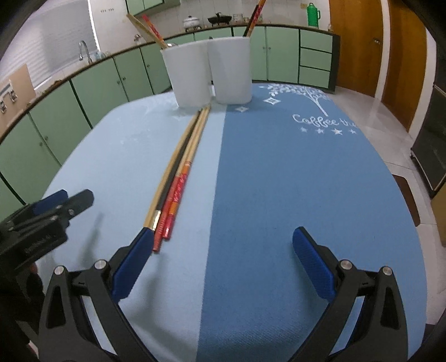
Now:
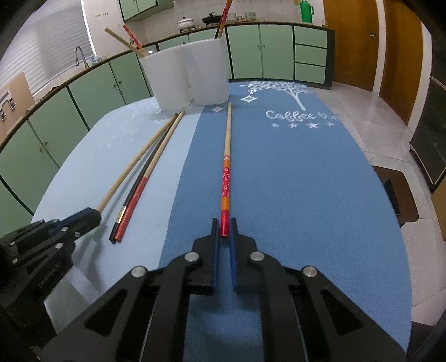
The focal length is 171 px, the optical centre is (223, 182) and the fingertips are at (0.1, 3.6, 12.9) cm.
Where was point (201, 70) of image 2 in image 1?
[227, 67]
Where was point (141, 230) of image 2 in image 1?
[182, 237]
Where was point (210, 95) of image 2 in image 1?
[234, 93]
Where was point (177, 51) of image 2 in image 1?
[201, 45]
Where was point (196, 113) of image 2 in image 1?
[220, 112]
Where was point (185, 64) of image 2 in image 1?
[209, 60]
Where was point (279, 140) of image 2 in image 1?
[308, 145]
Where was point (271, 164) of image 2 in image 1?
[307, 168]
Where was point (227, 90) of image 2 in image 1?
[251, 91]
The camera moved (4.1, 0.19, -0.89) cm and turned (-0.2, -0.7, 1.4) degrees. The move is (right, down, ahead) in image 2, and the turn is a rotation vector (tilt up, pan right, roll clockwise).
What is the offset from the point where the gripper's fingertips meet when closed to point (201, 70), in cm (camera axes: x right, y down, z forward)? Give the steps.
Match in image 1: (227, 67)
Lens distortion: too large to triangulate
Depth ≈ 23.5 cm
Right of the camera ≈ -3.6 cm
Down from the camera ≈ -18.4 cm
From the fingertips = (right, down, depth) - fingertips = (-3.6, -18.4, 23.5) - (0.1, 3.6, 12.9) = (-3.7, -22.0, 10.6) cm
If I closed now, would that point be between the fingertips? no
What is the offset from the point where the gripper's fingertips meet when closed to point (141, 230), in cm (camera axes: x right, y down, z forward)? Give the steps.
Match in image 1: (182, 237)
Lens distortion: too large to triangulate
Depth ≈ 14.3 cm
Right of the camera ≈ -7.7 cm
Down from the camera ≈ 4.5 cm
From the fingertips = (right, down, depth) - fingertips = (-7.7, 4.5, 14.3) - (0.1, 3.6, 12.9) = (-7.8, 0.9, 1.4) cm
If I closed now, would that point be between the fingertips? no
